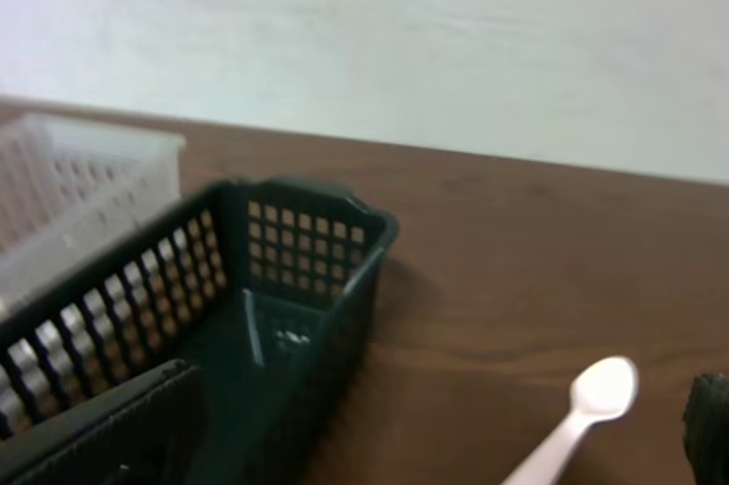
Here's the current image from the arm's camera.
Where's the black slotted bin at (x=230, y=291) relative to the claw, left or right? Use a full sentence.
In this image, the black slotted bin at (x=230, y=291) sits on the gripper's left.
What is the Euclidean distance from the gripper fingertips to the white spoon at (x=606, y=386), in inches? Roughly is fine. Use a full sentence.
Right now, the white spoon at (x=606, y=386) is 10 inches from the gripper tips.
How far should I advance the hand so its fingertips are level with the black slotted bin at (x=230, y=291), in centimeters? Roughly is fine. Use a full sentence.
Depth-wise, along the approach, the black slotted bin at (x=230, y=291) lies in front of the fingers by 23 centimeters.
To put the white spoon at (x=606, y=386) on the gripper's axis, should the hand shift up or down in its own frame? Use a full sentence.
In the gripper's own frame, pointing straight at the white spoon at (x=606, y=386) requires the gripper to move down.
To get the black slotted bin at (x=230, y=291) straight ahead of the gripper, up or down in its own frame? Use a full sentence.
To aim directly at the black slotted bin at (x=230, y=291), the end effector must shift, in its own frame, down.
